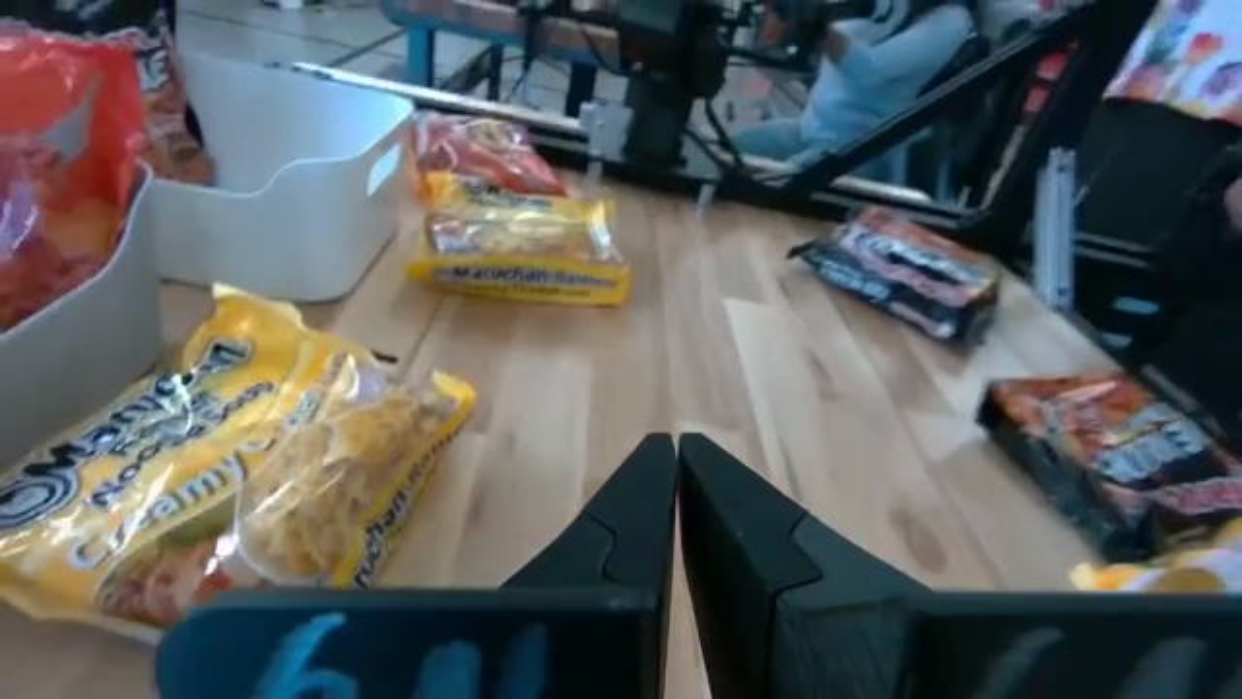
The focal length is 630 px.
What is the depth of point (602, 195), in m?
0.555
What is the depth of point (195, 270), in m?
0.317
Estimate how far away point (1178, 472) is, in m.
0.314
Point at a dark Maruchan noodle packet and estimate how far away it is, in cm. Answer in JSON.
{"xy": [882, 259], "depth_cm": 47.8}
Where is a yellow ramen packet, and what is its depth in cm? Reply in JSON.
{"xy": [235, 482], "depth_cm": 18.2}
